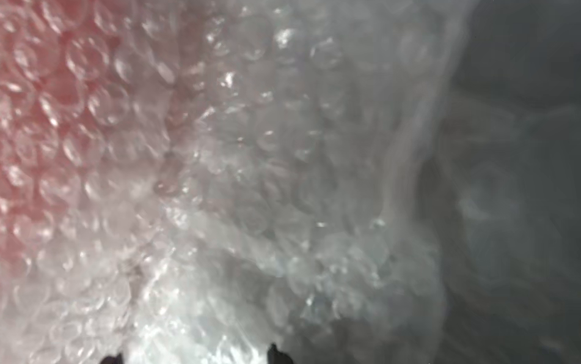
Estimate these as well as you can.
Prompt: From the camera's point of view, is the surface at (227, 214) or the surface at (115, 359) farther away?
Response: surface at (227, 214)

Prompt: From the camera's point of view, is the surface at (214, 309) or the surface at (489, 11) farther away?
Response: surface at (214, 309)

Prompt: Could you estimate how far the surface at (303, 334) is from the camera in millimeters? Just the number.
Response: 108

Prompt: Please tell me the depth of the surface at (265, 282) as seen from the camera. Measure in millimeters. Just the number.
Response: 111

Prompt: What's the range from the camera to the surface at (225, 136) in millimeters? Just the number.
Response: 107

